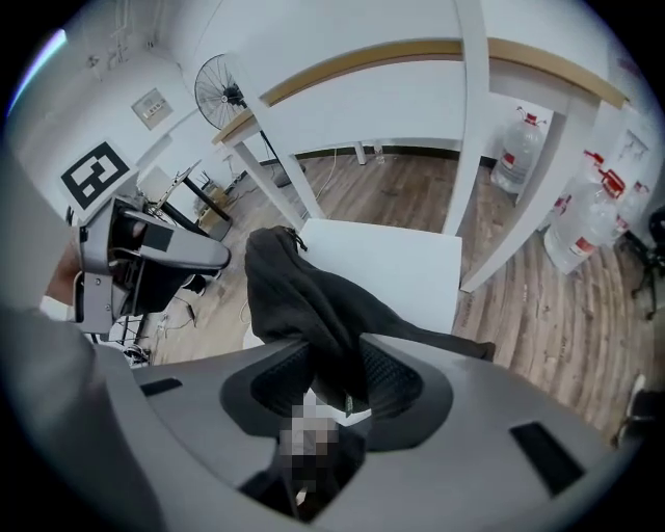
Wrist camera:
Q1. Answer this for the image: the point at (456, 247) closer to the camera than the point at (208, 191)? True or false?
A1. True

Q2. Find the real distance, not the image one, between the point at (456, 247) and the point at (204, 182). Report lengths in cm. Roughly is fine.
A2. About 328 cm

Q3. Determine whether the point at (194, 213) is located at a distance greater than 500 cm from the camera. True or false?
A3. False

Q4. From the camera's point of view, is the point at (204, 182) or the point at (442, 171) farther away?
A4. The point at (204, 182)

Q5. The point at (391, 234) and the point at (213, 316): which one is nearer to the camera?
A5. The point at (391, 234)

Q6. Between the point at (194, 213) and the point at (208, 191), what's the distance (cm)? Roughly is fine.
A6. About 47 cm

